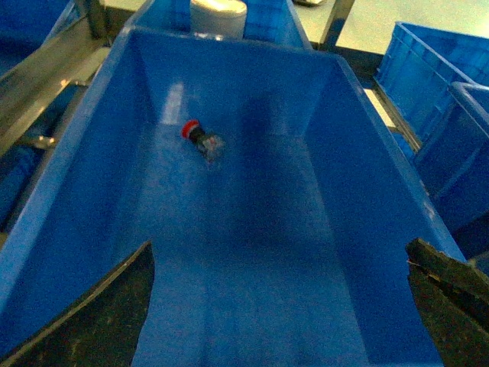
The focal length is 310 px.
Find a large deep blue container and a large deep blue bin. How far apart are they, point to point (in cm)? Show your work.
Large deep blue container: at (425, 59), depth ≈ 73.1 cm
Large deep blue bin: at (280, 258), depth ≈ 43.4 cm
Offset in the image plane ≈ 55.0 cm
Depth offset = 73.1 - 43.4 = 29.7 cm
Total distance = sqrt(offset in the image plane^2 + depth offset^2) = sqrt(55.0^2 + 29.7^2) = 62.5 cm
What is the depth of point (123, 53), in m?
0.417
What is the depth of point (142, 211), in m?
0.449
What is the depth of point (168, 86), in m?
0.535
